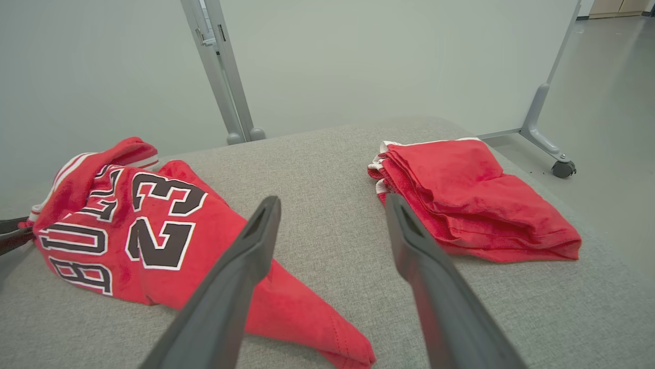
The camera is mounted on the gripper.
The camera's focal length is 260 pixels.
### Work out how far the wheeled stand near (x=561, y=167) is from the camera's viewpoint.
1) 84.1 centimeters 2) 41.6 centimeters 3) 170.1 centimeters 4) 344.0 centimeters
1) 84.1 centimeters

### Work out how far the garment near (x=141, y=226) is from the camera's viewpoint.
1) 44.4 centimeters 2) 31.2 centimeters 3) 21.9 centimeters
3) 21.9 centimeters

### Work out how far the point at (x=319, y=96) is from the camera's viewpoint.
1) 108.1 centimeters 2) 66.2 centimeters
2) 66.2 centimeters

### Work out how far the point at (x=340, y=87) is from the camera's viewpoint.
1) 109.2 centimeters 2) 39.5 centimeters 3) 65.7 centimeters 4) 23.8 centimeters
3) 65.7 centimeters

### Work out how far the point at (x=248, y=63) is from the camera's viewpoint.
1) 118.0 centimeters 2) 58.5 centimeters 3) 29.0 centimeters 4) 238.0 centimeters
2) 58.5 centimeters

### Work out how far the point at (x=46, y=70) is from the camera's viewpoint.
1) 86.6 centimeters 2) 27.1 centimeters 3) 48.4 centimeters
3) 48.4 centimeters

